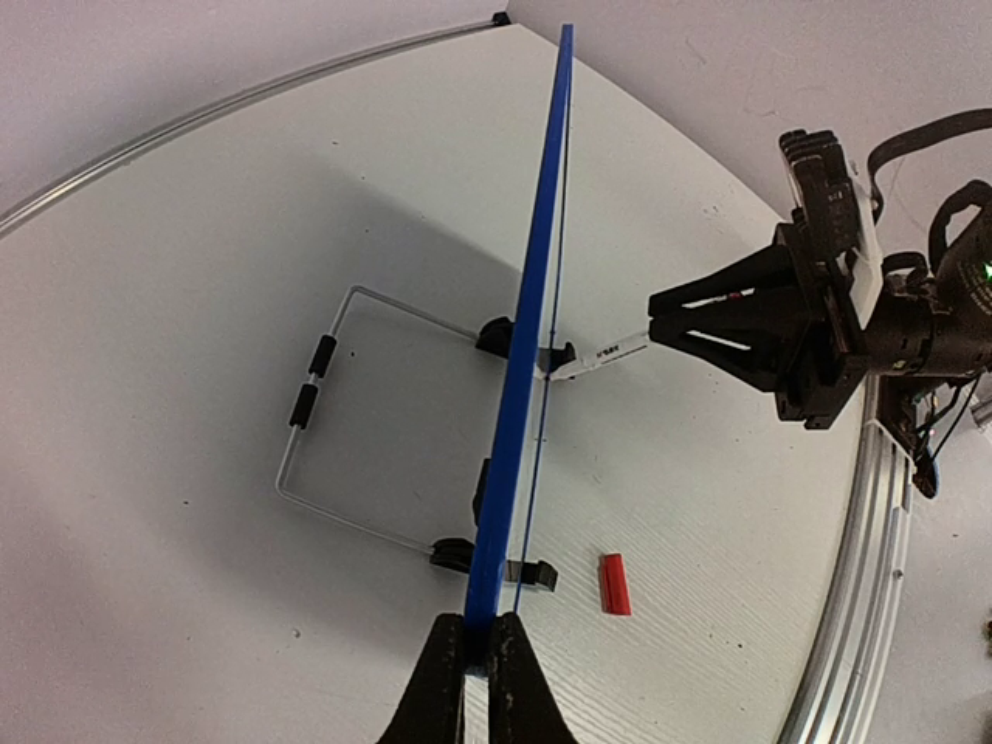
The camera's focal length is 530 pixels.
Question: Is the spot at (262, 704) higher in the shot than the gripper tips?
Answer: No.

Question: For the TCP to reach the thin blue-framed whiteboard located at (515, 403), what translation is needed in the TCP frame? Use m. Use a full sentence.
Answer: Reaching the thin blue-framed whiteboard means the fingers travel 0.006m right, 0.033m up and 0.032m forward.

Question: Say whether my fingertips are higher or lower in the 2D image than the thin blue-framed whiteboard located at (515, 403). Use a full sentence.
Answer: The fingertips are lower in the 2D image.

